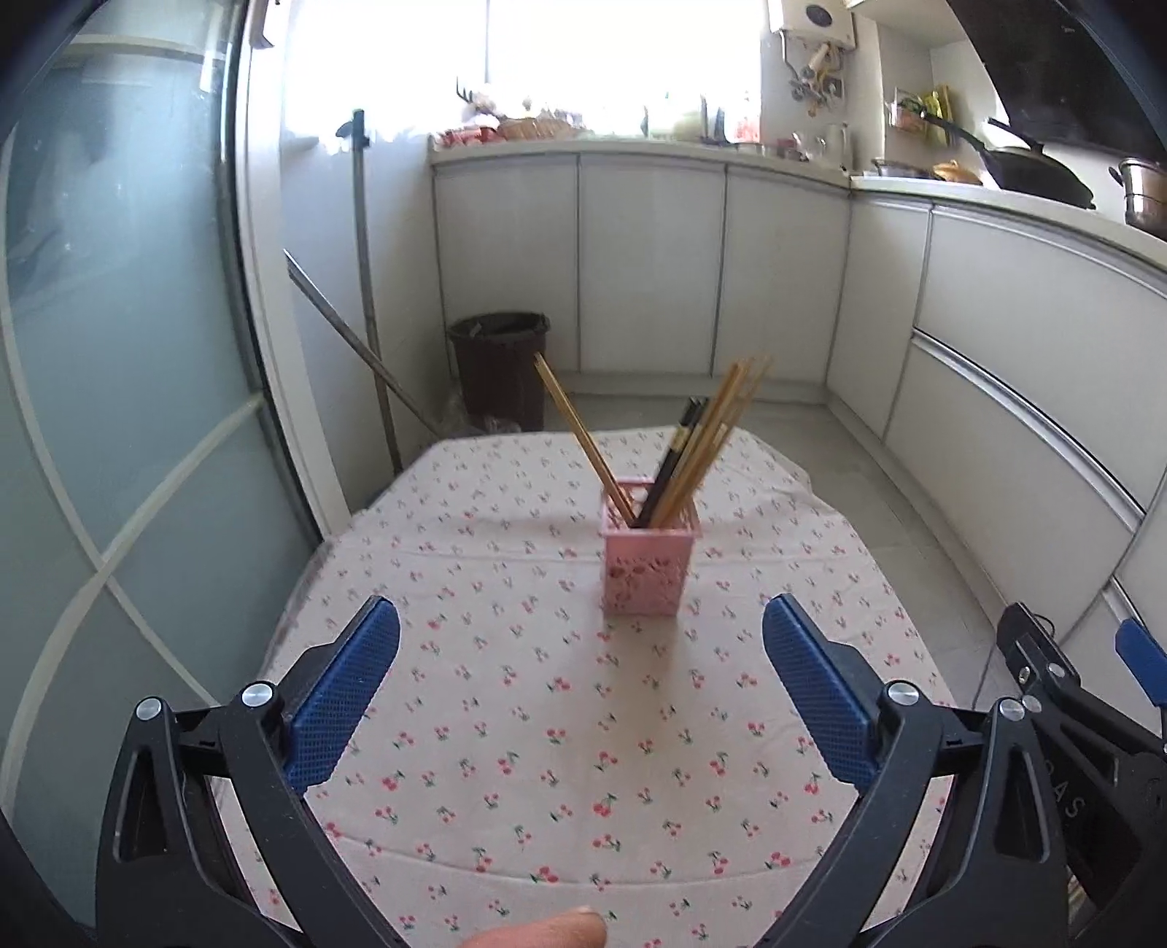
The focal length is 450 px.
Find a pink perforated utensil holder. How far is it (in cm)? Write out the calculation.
Pixel: (646, 564)
Edge pixels: (604, 554), (690, 557)
Size in pixels = √((690 − 604)² + (557 − 554)²) = 86 px
Physical size ≈ 6.8 cm
Depth = focal length × physical size ÷ size in pixels = 450 × 6.8 ÷ 86 = 35.6 cm
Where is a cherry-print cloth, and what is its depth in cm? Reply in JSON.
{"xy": [545, 755], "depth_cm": 27.4}
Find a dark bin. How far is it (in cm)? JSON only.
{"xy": [496, 347], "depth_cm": 98.8}
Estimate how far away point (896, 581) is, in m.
0.716
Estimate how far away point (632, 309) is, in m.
1.207
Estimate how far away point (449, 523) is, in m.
0.487
